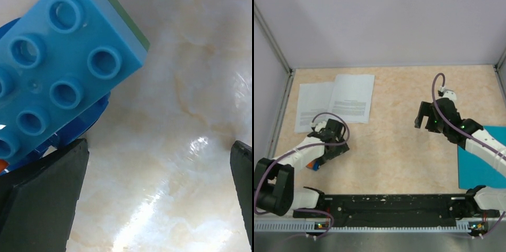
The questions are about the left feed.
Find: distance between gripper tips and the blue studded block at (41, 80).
Around 8.1 cm, I'd say.
